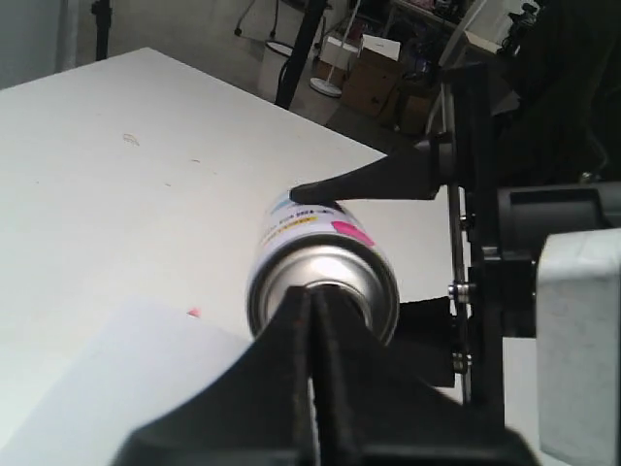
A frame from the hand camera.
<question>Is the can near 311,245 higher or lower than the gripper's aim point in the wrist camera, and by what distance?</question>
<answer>I'd say 1 cm up.</answer>
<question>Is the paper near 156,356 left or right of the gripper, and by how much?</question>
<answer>Maybe 10 cm to the left.</answer>
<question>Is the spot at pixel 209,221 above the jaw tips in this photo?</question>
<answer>Yes.</answer>
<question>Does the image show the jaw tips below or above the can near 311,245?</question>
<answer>In the image, the jaw tips are below the can near 311,245.</answer>
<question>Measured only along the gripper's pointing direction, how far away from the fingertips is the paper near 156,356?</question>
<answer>Still 15 cm.</answer>
